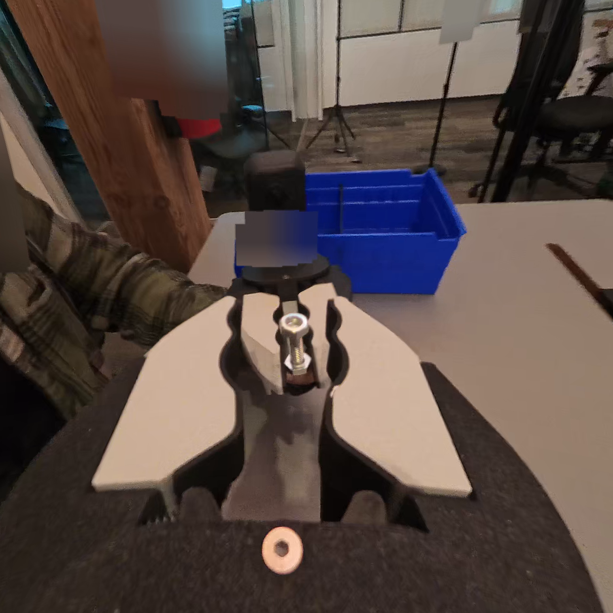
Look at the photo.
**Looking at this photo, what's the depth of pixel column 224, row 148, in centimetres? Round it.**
225 cm.

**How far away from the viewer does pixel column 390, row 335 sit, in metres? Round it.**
0.11 m.

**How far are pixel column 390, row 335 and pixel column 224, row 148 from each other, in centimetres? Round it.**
248 cm.

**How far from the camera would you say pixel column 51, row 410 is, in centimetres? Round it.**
31 cm.

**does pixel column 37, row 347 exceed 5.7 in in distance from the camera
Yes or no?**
Yes.

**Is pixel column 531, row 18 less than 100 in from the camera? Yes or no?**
Yes.

